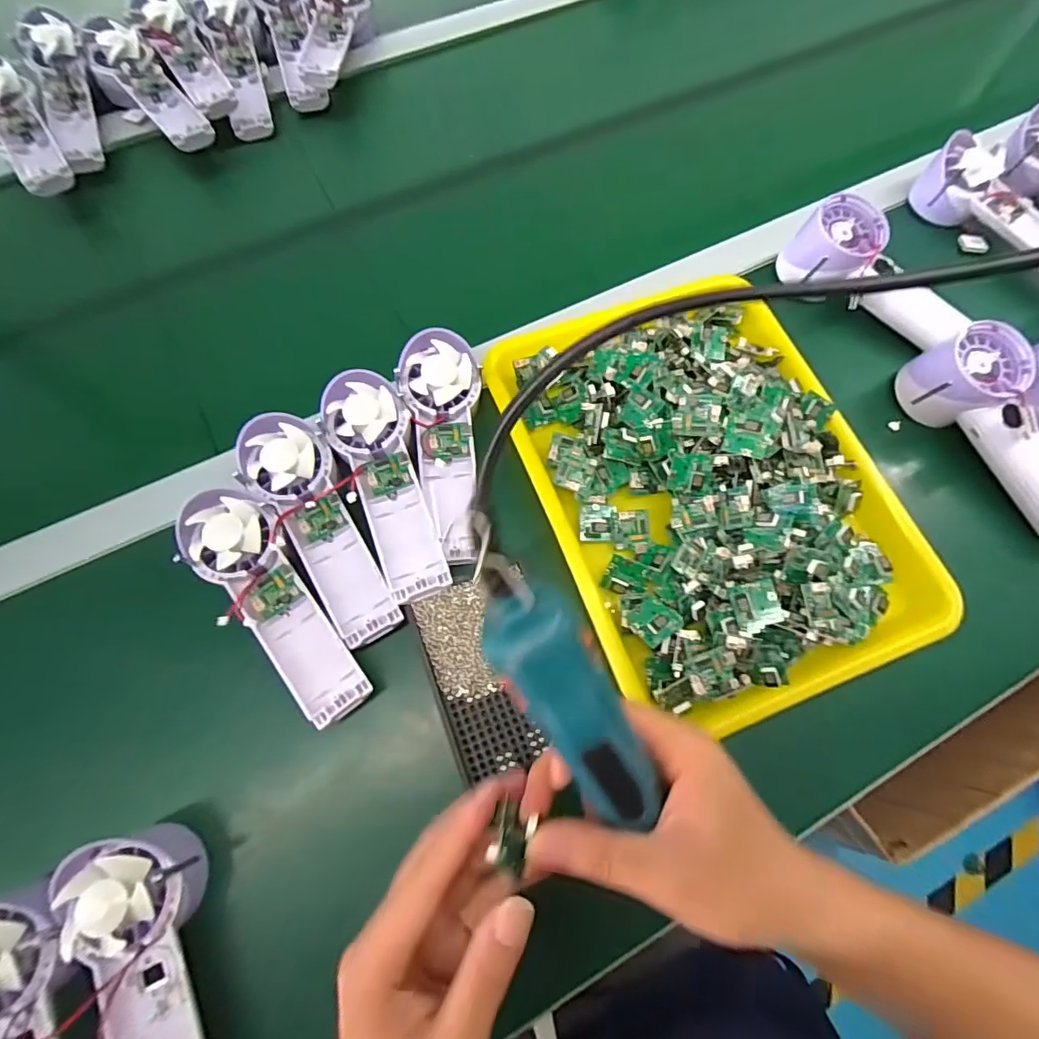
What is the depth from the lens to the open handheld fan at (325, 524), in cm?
36.7
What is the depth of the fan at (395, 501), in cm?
37.5
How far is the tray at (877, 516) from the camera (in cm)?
40.1
